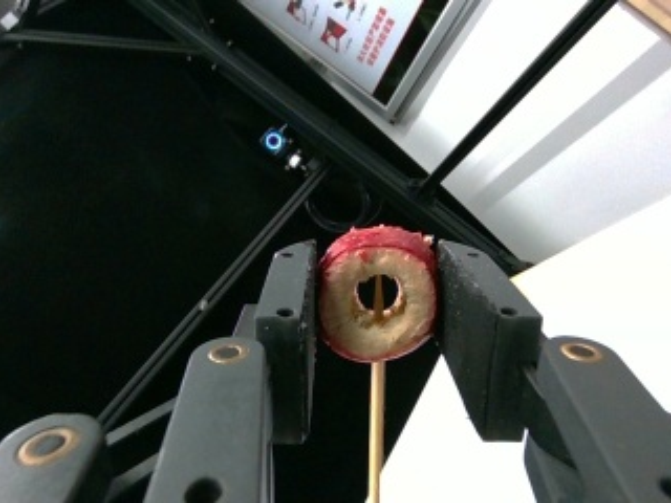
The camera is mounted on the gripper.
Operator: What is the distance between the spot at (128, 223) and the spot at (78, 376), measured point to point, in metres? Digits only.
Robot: 0.435
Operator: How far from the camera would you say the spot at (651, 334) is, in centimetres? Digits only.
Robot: 30.6
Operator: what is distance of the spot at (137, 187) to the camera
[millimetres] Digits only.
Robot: 1358
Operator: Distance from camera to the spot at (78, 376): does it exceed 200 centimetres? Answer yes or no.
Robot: no
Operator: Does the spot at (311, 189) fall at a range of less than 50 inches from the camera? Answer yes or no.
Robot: no
